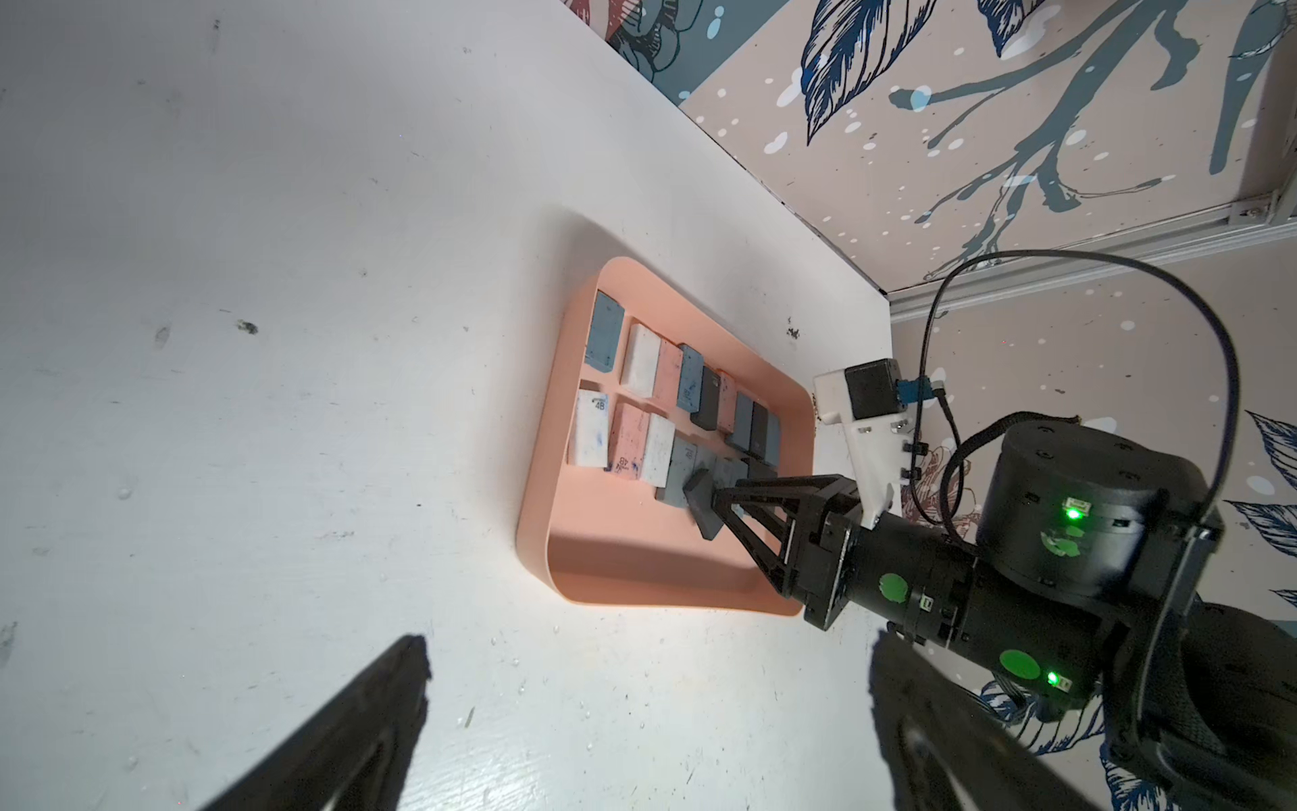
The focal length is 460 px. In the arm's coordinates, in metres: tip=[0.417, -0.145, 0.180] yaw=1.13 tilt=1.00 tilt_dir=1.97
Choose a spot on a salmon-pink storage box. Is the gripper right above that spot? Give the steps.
Salmon-pink storage box: at (610, 545)
Spot straight below the gripper: (386, 573)
Error right in the image ≈ 0.130 m
Error up in the image ≈ 0.004 m
Image right, in the arm's axes = (cos(yaw), sin(yaw)) = (cos(1.13), sin(1.13)) = (0.427, 0.904)
Image up, in the arm's axes = (-sin(yaw), cos(yaw)) = (-0.904, 0.427)
Move = error right × image right + error up × image up = 0.130 × (0.427, 0.904) + 0.004 × (-0.904, 0.427) = (0.052, 0.119) m
Goal = tip + move = (0.417, -0.145) + (0.052, 0.119) = (0.469, -0.026) m
Distance to move = √(0.052² + 0.119²) = 0.130 m
Lined up (within 0.02 m)? 0.130 ≥ 0.02, so no
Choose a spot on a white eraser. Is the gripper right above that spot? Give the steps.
White eraser: at (588, 449)
Spot straight below the gripper: (386, 573)
Error right in the image ≈ 0.103 m
Error up in the image ≈ 0.058 m
Image right, in the arm's axes = (cos(yaw), sin(yaw)) = (cos(1.13), sin(1.13)) = (0.427, 0.904)
Image up, in the arm's axes = (-sin(yaw), cos(yaw)) = (-0.904, 0.427)
Move = error right × image right + error up × image up = 0.103 × (0.427, 0.904) + 0.058 × (-0.904, 0.427) = (-0.008, 0.118) m
Goal = tip + move = (0.417, -0.145) + (-0.008, 0.118) = (0.409, -0.027) m
Distance to move = √((-0.008)² + 0.118²) = 0.118 m
Lined up (within 0.02 m)? 0.118 ≥ 0.02, so no
